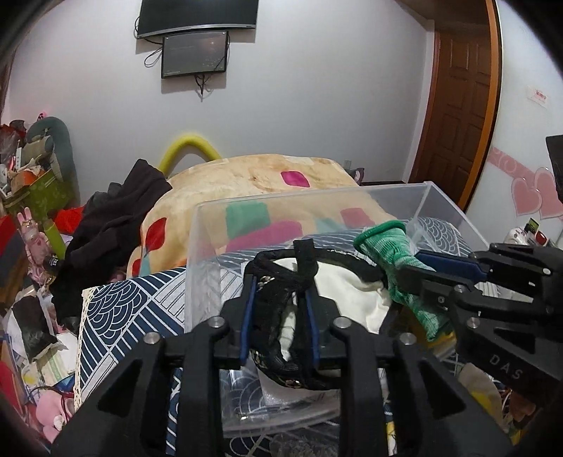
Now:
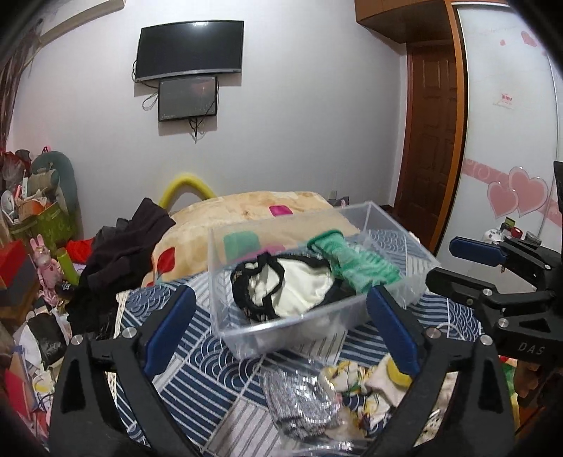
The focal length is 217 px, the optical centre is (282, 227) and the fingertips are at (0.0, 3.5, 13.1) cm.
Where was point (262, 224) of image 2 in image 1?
[273, 194]
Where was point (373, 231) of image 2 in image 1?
[420, 220]
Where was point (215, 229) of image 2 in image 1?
[215, 197]
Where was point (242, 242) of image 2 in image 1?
[249, 214]
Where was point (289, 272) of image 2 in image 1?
[327, 280]
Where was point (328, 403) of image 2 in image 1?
out of view
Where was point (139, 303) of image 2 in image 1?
[102, 310]
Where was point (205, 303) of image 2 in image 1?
[181, 314]
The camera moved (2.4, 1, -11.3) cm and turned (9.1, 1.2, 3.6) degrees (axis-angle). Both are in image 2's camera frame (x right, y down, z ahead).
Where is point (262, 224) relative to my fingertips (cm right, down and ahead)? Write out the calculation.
Same point in image 1: (273, 194)
Lens distortion: small
With the camera's turn undone = (273, 194) rotated by (-9.1, -1.2, -3.6) degrees = (268, 229)
Disparity in x = 268 - 262 = 6 px, too small to triangulate
Depth: about 29.4 cm
Right of the camera: about -2.6 cm
Down from the camera: about -0.3 cm
From the fingertips = (right, down, depth) - fingertips = (-2.6, -0.3, 29.4) - (0.0, 3.5, 13.1) = (-2.6, -3.8, 16.3) cm
Would closing now pinch that exact spot? no
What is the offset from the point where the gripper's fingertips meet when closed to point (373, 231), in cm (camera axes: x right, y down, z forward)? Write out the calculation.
Same point in image 1: (420, 220)
Lens distortion: too large to triangulate
Depth: about 33.1 cm
Right of the camera: about 14.9 cm
Down from the camera: about 0.8 cm
From the fingertips = (right, down, depth) - fingertips = (14.9, 0.8, 33.1) - (0.0, 3.5, 13.1) = (14.9, -2.7, 20.0) cm
Would closing now pinch that exact spot? no
